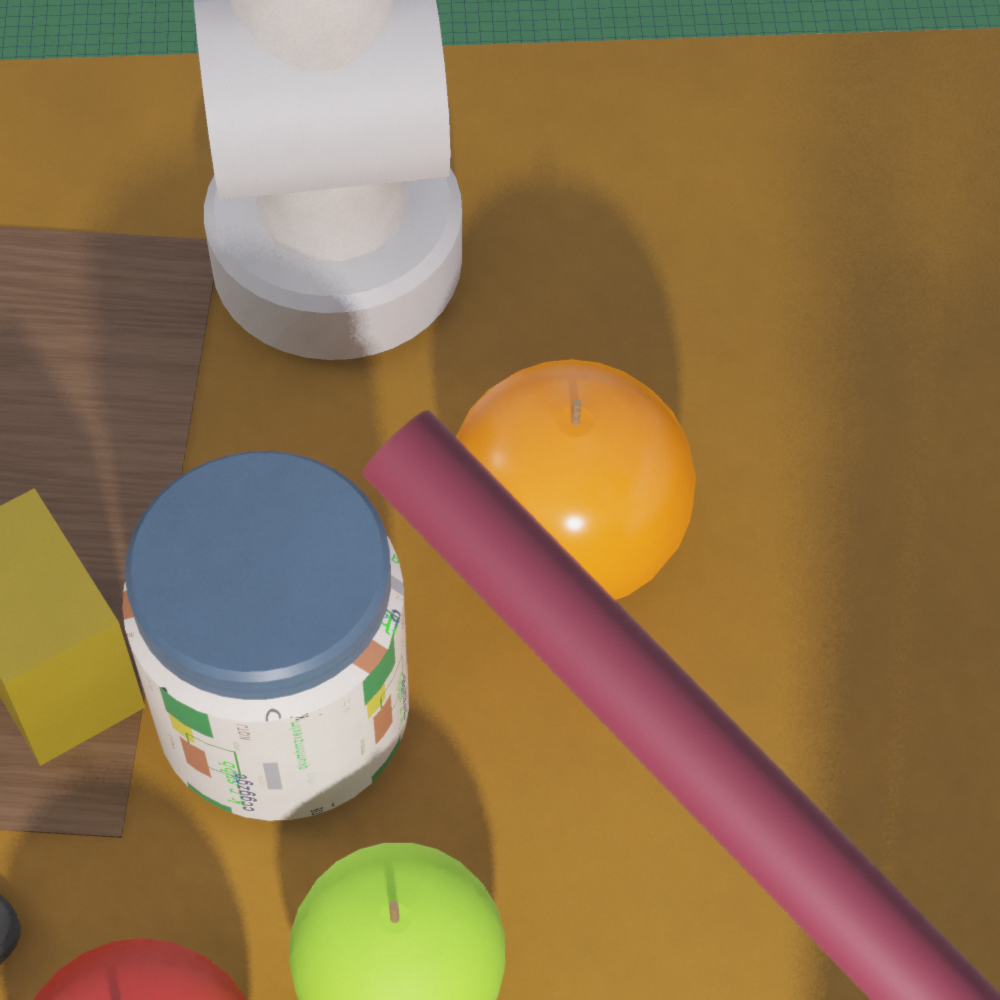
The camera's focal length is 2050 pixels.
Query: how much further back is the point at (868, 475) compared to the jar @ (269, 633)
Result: 5.6 inches
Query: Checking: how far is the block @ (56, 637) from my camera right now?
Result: 22.9 inches
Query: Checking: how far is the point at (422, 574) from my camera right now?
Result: 26.0 inches
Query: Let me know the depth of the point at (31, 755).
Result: 24.6 inches
